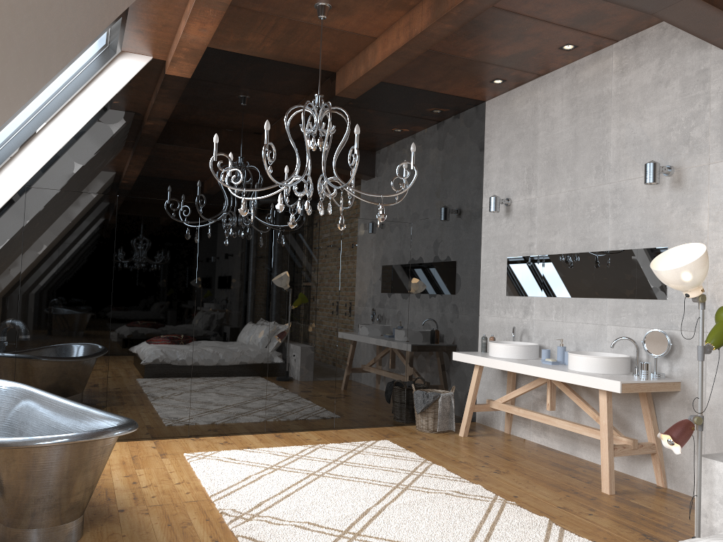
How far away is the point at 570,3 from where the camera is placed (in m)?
4.40

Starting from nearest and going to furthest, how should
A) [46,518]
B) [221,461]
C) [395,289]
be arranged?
[46,518], [221,461], [395,289]

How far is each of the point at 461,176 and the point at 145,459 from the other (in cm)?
400

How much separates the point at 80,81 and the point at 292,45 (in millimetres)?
1723

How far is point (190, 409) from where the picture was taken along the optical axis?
5.31 metres

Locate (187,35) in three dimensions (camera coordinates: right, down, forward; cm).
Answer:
(-124, -168, 447)

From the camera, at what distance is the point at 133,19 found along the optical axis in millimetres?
4502

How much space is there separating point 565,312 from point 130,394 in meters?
3.71

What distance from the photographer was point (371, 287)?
6.02 metres

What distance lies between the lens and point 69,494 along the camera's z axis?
293cm

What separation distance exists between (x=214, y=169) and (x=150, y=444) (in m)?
2.36

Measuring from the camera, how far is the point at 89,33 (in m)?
3.22

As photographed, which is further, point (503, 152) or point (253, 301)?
point (503, 152)

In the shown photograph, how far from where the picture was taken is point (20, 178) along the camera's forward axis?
4789 mm

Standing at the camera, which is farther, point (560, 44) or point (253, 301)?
point (253, 301)

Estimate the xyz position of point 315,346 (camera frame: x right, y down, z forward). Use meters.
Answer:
(-0.43, 0.69, 5.78)

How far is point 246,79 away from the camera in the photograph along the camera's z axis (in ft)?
18.3

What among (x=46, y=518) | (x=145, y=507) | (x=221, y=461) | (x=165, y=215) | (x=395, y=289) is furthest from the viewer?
(x=395, y=289)

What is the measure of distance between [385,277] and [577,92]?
2386mm

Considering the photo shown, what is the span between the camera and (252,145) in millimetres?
5576

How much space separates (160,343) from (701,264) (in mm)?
4038

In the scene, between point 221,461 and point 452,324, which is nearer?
point 221,461

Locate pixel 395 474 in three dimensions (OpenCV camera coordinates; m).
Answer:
(0.24, 1.43, 4.41)
